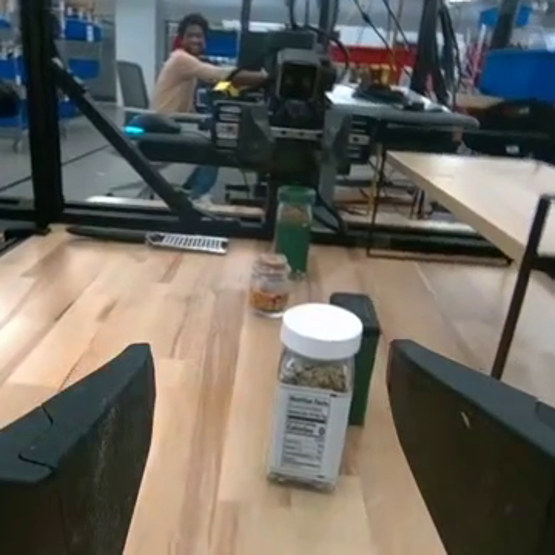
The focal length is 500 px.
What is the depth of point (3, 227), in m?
0.761
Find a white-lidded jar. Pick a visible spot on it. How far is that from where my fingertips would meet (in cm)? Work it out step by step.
Where the fingertips would meet: at (278, 364), depth ~ 10.9 cm
White-lidded jar: at (313, 396), depth ~ 27.9 cm
Forward = object depth - fingertip depth = 27.9 - 10.9 = 17.0 cm
Right of the fingertips ~ 3.6 cm
Down from the fingertips ~ 4.7 cm
Straight-line distance = sqrt(forward**2 + right**2 + down**2) = sqrt(17.0**2 + 3.6**2 + 4.7**2) = 18.0 cm
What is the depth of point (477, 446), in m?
0.075
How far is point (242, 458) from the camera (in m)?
0.332
